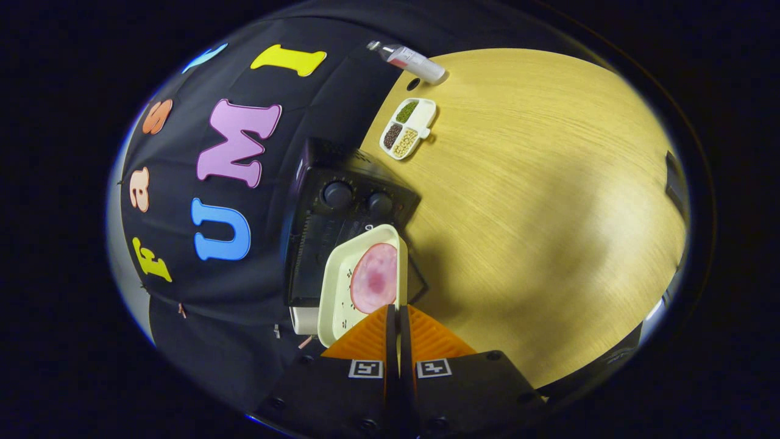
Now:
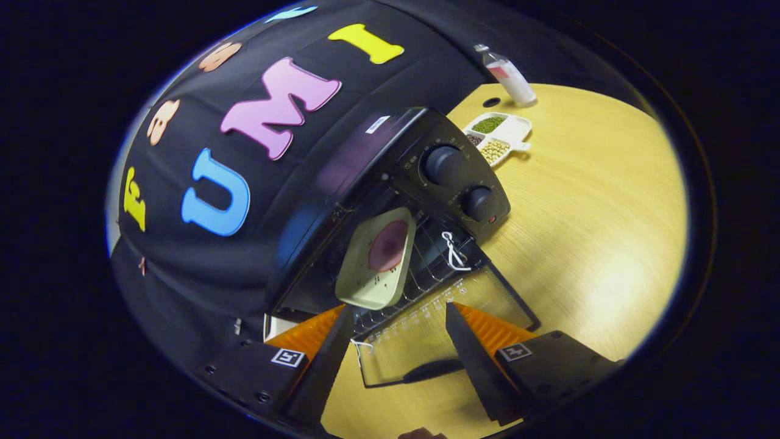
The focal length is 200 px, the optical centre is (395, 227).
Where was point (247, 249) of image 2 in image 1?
[260, 263]
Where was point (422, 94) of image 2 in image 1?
[356, 90]
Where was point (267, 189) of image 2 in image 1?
[259, 212]
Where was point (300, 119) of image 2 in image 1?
[260, 148]
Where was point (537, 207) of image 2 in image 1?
[439, 187]
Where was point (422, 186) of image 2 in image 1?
[331, 209]
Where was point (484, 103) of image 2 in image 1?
[408, 86]
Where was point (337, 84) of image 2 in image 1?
[278, 108]
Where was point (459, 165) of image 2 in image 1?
[343, 193]
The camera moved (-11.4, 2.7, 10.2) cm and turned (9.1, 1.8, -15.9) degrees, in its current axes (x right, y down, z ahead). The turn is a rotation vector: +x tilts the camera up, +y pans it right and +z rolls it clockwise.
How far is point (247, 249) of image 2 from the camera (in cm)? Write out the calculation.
Match in image 1: (260, 263)
Lens distortion: too large to triangulate
Depth by eye: about 63.6 cm
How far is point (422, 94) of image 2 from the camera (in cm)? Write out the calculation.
Match in image 1: (356, 90)
Lens distortion: too large to triangulate
Depth by eye: about 56.6 cm
